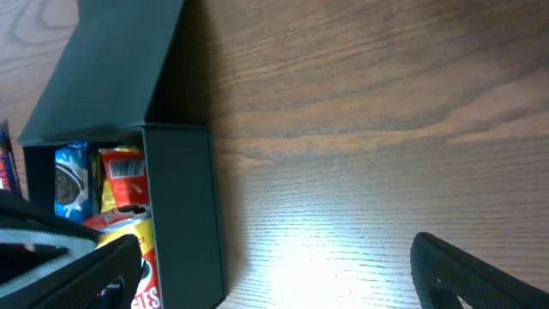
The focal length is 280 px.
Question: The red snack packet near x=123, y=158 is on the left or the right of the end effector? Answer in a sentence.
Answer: Compared with the jaws, the red snack packet near x=123, y=158 is off to the left.

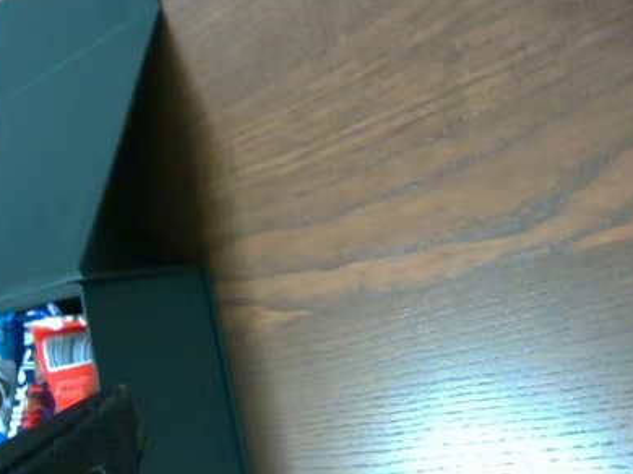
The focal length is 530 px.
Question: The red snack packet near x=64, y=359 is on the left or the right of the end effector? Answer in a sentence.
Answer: Compared with the jaws, the red snack packet near x=64, y=359 is off to the left.

